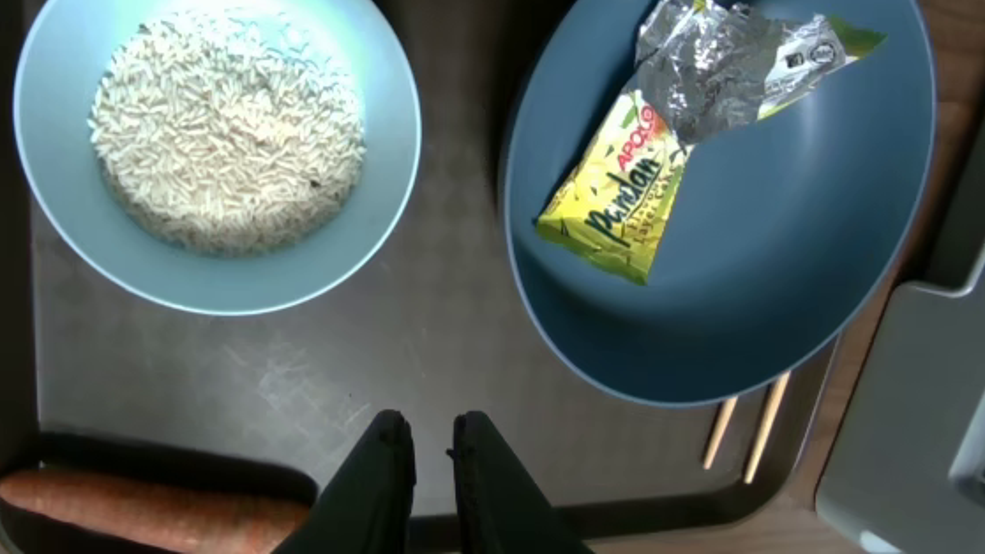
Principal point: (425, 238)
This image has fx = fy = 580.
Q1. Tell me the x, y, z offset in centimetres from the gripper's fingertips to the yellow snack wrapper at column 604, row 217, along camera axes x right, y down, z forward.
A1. [8.2, -4.3, 16.4]

